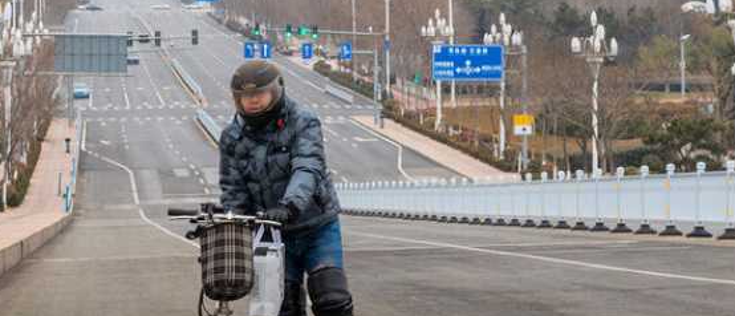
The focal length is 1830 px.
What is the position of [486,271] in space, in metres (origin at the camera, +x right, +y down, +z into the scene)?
(1.20, 1.15, 18.46)

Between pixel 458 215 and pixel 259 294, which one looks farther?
pixel 458 215

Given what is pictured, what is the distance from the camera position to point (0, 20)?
74.2 m

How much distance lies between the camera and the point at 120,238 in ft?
117

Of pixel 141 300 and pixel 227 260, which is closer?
pixel 227 260

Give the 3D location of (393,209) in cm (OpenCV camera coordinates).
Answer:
(94, 184, 6600)

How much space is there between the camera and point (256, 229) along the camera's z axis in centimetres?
879

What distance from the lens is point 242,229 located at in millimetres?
8152

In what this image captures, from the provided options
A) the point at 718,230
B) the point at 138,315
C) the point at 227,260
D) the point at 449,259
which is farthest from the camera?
the point at 718,230

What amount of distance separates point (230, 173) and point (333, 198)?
0.52 metres

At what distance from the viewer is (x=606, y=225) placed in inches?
1589

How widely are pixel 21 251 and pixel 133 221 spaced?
30.8m

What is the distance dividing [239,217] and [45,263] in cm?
1607

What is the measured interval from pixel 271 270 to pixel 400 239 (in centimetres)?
2291

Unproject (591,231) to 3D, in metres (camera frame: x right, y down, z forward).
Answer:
(4.82, 1.59, 39.28)

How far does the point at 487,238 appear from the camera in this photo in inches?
1238

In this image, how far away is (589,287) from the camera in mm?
15510

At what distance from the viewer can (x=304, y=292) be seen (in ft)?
29.8

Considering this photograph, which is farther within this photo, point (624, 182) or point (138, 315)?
point (624, 182)

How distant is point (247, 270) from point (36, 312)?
23.3 feet

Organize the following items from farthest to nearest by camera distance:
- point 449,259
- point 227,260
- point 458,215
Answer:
point 458,215, point 449,259, point 227,260

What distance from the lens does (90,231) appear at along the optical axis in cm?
4292

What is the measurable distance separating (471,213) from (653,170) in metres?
21.5
